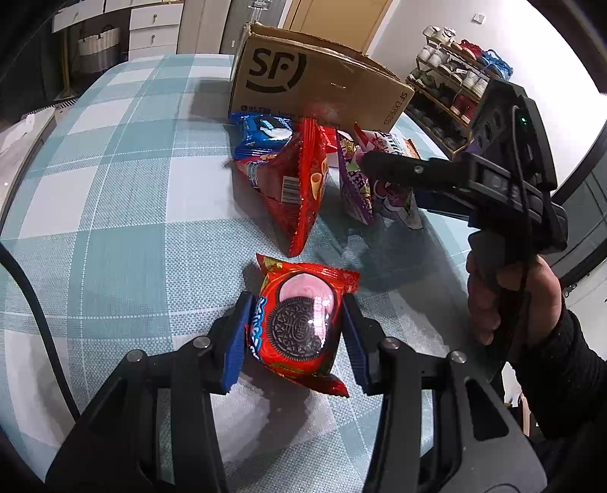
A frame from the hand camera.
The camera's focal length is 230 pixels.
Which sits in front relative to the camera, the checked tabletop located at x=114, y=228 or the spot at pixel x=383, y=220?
checked tabletop located at x=114, y=228
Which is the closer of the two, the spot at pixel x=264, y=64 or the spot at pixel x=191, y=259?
spot at pixel x=191, y=259
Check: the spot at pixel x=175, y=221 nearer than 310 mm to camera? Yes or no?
Yes
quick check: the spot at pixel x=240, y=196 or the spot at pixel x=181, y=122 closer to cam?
spot at pixel x=240, y=196
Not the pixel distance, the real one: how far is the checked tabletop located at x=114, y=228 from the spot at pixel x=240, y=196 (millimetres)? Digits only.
103
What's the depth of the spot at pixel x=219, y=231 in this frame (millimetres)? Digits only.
156
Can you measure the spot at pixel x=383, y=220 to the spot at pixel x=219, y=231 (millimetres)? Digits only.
152
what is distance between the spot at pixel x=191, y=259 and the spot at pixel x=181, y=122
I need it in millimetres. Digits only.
171
